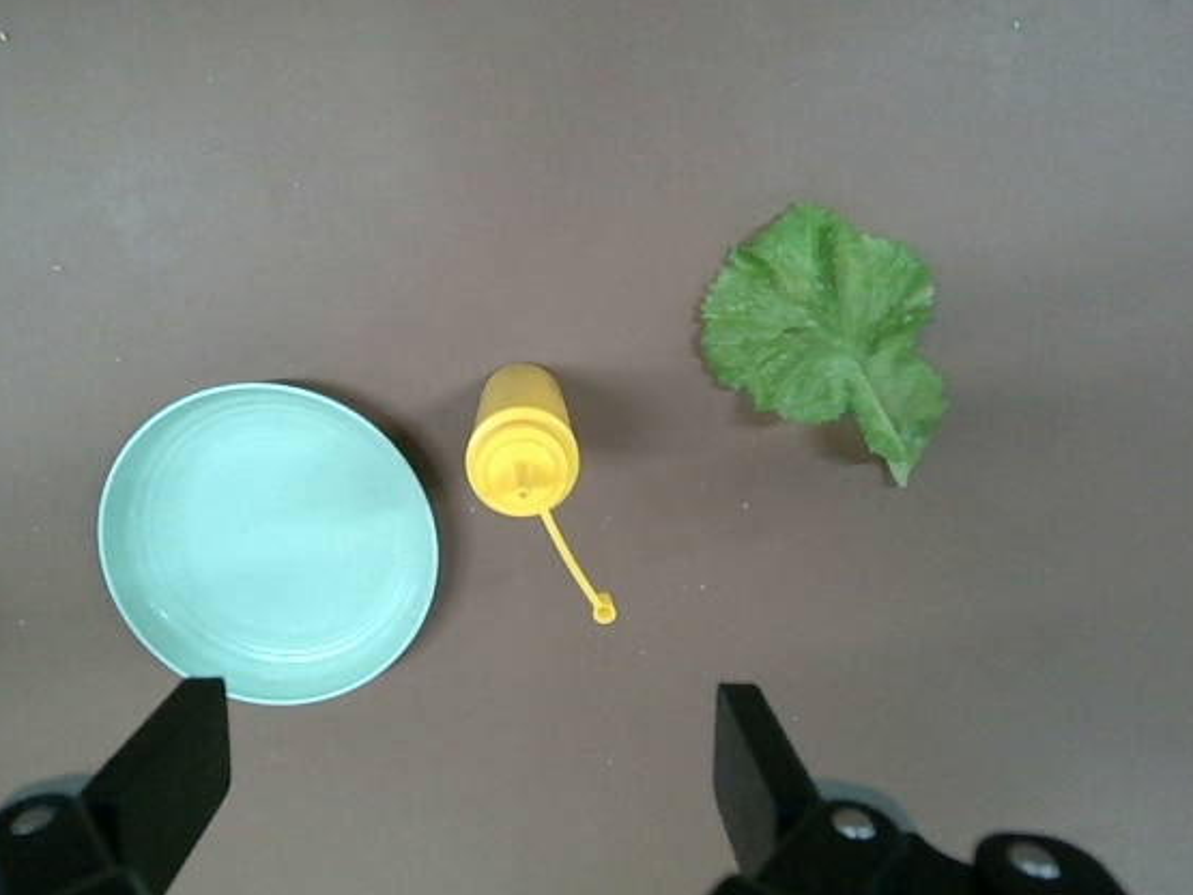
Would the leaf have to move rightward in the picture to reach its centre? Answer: no
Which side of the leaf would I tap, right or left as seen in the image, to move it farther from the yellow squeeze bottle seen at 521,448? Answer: left
